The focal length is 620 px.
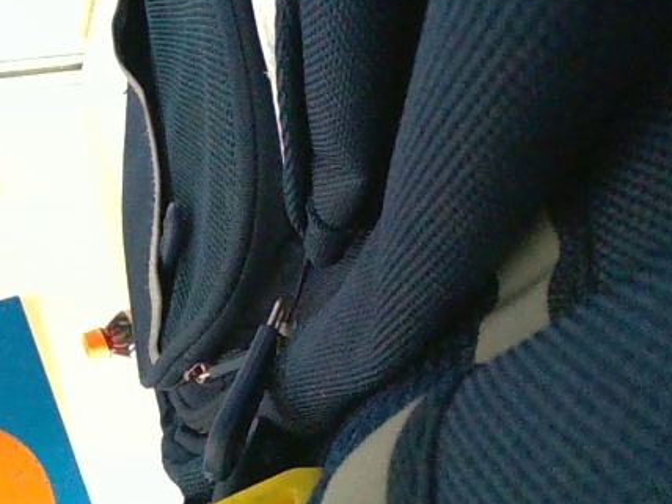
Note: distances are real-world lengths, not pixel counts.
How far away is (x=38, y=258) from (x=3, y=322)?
0.077 m

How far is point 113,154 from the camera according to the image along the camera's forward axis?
67.6 centimetres

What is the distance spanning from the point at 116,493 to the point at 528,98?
2.218 ft

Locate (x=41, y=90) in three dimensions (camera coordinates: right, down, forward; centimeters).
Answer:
(-33.5, -18.4, 69.6)

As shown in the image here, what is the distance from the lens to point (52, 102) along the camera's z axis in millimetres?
707

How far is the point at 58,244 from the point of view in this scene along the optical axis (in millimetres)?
671

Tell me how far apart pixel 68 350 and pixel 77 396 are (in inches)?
1.96

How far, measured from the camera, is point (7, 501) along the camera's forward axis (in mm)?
587

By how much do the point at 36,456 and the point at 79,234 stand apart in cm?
24.0

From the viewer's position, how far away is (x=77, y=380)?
643 millimetres

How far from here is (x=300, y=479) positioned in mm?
85

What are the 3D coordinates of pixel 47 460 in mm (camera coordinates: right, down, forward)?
(-296, 214, 612)

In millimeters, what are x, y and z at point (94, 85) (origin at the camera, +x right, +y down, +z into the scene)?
(-261, -180, 665)

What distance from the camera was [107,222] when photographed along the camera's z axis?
2.293ft

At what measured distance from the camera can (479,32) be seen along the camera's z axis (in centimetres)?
6.3

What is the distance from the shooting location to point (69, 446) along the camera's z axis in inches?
24.59
